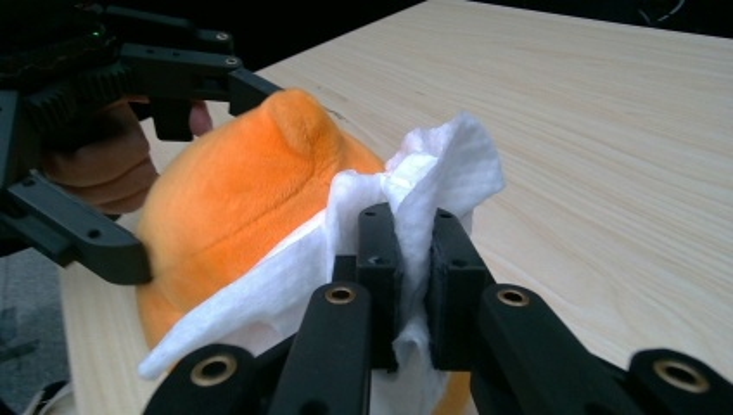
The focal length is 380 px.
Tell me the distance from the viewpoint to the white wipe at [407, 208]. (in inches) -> about 3.5 in
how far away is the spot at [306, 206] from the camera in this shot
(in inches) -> about 5.2 in
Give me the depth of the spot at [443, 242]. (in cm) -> about 8.3 cm
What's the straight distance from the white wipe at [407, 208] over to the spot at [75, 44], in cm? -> about 15.9 cm
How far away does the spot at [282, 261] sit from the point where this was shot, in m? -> about 0.094 m
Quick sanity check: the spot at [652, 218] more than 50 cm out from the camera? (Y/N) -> N
